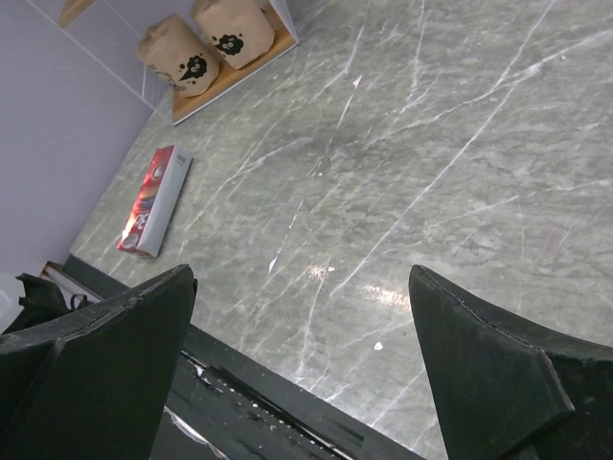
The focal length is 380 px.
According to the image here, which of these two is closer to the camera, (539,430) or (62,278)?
(539,430)

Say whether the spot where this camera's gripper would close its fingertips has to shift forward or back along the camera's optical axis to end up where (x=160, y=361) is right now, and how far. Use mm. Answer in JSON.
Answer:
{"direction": "back", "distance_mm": 32}

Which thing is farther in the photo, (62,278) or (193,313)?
(62,278)

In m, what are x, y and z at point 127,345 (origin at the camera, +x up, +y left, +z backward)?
(-0.031, 0.049, -0.098)

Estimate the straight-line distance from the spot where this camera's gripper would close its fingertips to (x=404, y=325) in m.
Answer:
0.263

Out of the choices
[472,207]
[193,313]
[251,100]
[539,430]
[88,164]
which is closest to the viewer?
[539,430]

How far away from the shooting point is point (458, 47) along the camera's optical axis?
501 mm

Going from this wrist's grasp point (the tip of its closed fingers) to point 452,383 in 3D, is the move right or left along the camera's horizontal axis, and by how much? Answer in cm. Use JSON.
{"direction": "right", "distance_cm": 4.3}

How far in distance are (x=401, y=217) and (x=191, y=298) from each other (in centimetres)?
32.7

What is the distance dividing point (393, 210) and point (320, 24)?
42.5 centimetres

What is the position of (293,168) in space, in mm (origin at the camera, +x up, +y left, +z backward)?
(87, 29, -550)

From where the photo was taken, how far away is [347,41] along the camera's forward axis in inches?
24.31

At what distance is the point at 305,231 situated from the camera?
491 mm

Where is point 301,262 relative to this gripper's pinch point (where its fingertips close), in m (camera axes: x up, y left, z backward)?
(-0.024, 0.010, -0.324)

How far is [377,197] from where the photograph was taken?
1.508ft

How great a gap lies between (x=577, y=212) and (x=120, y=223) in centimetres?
71.1

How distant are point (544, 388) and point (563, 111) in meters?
0.432

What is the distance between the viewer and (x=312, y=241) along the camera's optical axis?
478 millimetres

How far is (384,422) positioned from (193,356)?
266mm

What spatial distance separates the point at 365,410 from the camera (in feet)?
1.193

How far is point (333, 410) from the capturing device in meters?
0.380

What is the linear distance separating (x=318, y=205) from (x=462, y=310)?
0.407 metres

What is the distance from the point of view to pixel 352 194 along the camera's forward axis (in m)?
0.480

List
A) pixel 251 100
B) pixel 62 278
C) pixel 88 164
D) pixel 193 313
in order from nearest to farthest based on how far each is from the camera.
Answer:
pixel 193 313, pixel 251 100, pixel 62 278, pixel 88 164

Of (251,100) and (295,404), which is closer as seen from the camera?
(295,404)

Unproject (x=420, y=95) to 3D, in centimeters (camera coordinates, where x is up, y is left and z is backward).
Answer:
(17.6, -14.2, -49.5)

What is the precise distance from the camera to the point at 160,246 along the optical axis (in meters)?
0.620
